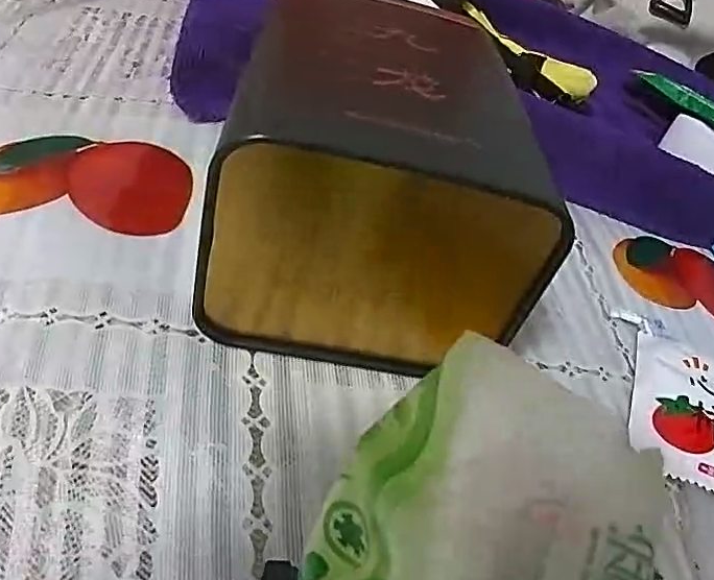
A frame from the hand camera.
**Question:** So how far away from us is the spot at (603,354) in this picture?
**Answer:** Estimated at 8.0 in.

**Question:** How far from the dark square tin at (384,187) is the spot at (679,171)?
**Answer:** Roughly 7.4 in.

**Question:** Compute the depth of the spot at (679,171) in camera coordinates.
**Answer:** Somewhere near 10.1 in.

**Question:** In this picture, how far from the camera is the spot at (75,268)?
**Answer:** 6.6 in or so.

